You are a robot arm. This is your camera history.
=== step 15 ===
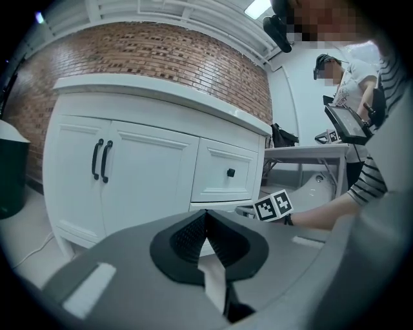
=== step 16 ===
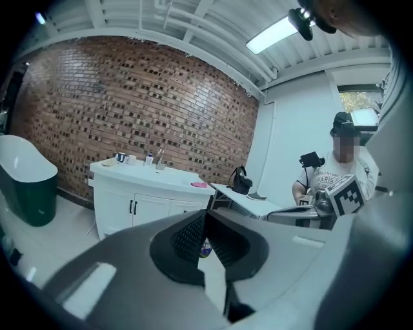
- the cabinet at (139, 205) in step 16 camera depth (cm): 64
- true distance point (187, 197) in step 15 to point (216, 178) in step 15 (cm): 12
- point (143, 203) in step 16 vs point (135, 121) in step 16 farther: point (135, 121) in step 16
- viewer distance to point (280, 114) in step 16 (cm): 124
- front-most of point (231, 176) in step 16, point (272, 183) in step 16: point (272, 183) in step 16
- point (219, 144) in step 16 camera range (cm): 139
